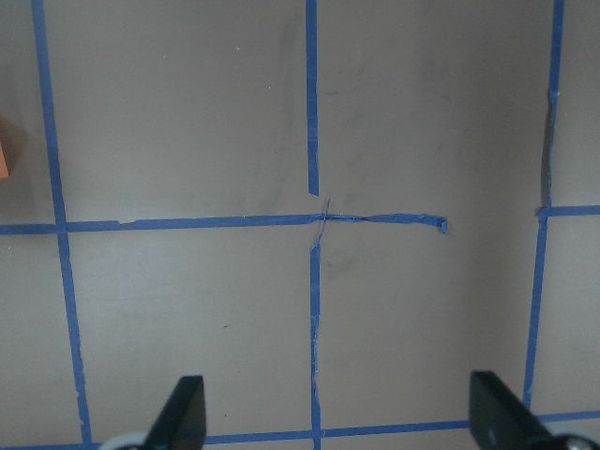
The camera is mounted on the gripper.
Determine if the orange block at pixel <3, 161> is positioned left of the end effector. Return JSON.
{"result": true}
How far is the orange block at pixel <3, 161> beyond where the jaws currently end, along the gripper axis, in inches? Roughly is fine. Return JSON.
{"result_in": 10}
